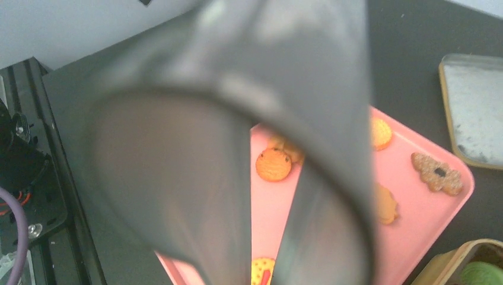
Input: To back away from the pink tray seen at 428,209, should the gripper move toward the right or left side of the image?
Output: Left.
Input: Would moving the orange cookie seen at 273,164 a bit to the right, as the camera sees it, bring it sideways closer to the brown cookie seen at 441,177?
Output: Yes.
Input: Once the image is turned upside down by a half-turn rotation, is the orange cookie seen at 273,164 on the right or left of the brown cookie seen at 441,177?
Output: Right.
